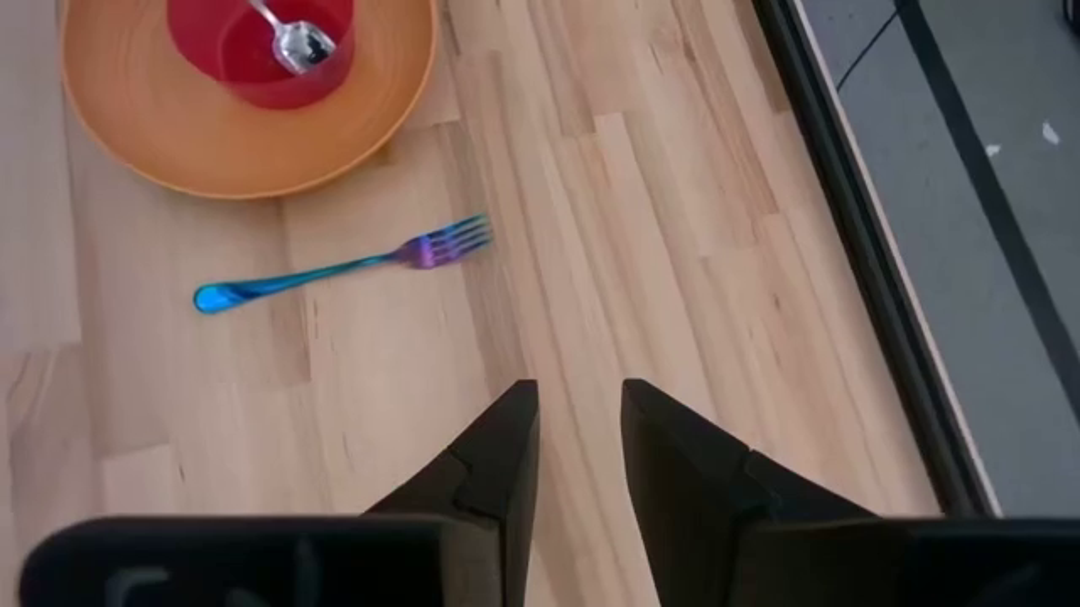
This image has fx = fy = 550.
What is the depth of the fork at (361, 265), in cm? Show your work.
Physical size ≈ 19.9 cm
Endpoints: (197, 308), (489, 232)
Apparent size = √((489 - 197)² + (308 - 232)²) = 302 px
Depth = focal length · physical size / apparent size = 550 · 19.9 / 302 = 36.2 cm
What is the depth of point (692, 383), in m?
0.370
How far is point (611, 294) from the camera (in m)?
0.380
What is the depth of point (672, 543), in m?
0.080
